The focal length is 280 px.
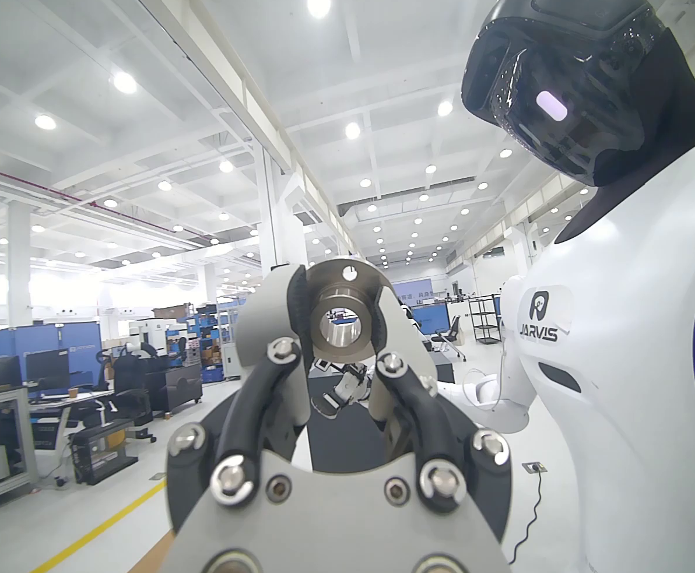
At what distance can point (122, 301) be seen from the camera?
20.155 ft

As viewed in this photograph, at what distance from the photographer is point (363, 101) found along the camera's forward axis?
11.962 ft

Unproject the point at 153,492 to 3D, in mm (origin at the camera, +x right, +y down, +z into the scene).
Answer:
(-1539, 1637, 1996)

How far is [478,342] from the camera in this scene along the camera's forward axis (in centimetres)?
622.8

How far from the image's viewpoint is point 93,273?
6093 millimetres

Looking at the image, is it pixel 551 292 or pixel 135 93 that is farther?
pixel 135 93

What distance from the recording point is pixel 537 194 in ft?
21.36

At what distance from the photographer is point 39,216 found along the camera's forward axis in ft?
14.18

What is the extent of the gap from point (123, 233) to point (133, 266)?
3.256ft

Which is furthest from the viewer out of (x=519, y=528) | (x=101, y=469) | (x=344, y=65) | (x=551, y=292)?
(x=344, y=65)

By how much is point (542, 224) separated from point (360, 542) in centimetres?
847.9

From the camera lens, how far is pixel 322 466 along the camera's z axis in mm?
1349

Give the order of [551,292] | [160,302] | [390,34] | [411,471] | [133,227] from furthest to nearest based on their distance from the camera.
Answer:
1. [160,302]
2. [133,227]
3. [390,34]
4. [551,292]
5. [411,471]

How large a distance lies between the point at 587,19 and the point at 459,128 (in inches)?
203.38

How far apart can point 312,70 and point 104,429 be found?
4.34 metres

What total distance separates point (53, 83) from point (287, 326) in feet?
14.38

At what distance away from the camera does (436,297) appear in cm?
673.7

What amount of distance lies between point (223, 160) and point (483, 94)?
4.60 m

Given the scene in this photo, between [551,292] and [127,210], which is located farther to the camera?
[127,210]

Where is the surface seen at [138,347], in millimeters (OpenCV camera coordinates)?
(-3019, 872, 3797)

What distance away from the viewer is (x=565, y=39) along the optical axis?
0.790 feet

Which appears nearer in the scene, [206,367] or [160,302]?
[206,367]

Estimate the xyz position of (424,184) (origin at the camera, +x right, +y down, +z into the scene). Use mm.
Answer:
(1671, -2222, 6173)
